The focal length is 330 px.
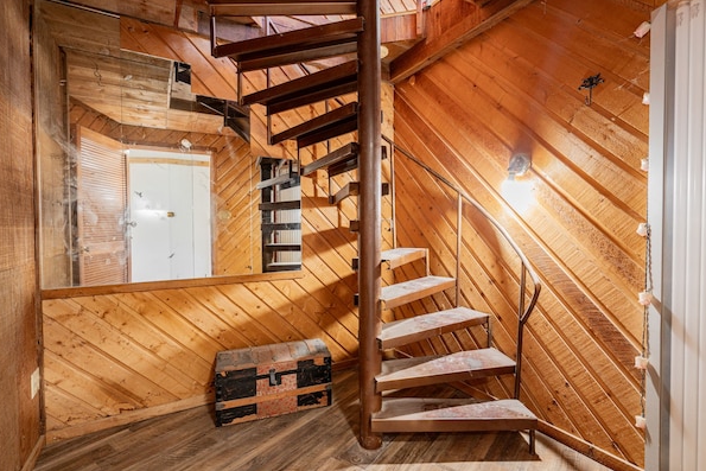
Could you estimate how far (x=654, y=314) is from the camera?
1.54 m

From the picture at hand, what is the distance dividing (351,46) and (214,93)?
1.20 m

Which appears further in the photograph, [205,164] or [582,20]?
[205,164]

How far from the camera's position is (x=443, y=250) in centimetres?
269

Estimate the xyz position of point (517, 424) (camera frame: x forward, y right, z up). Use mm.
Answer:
(1739, 885, -1011)

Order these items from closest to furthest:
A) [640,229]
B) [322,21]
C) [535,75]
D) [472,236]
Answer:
[640,229]
[535,75]
[472,236]
[322,21]

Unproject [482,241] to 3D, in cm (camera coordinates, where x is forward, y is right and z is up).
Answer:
(237, 95, -4)

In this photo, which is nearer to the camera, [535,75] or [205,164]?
[535,75]

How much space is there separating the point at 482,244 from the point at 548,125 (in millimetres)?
881

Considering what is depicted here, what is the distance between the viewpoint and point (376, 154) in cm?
188

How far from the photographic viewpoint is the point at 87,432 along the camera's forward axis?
2.10 m

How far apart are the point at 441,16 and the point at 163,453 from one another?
348 centimetres

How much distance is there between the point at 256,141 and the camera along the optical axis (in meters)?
2.66

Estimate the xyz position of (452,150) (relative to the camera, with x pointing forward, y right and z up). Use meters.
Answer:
(2.55, 0.79, 0.67)

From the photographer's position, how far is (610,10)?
1686 millimetres

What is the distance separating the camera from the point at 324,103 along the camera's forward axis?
2873 mm

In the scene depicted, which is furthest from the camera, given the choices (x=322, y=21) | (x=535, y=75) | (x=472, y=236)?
(x=322, y=21)

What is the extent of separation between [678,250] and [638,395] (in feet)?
2.49

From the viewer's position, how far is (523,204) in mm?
2119

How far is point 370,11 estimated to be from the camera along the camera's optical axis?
181 cm

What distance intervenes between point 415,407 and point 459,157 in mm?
1783

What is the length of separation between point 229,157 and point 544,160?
2.22m

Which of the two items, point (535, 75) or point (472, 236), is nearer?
point (535, 75)
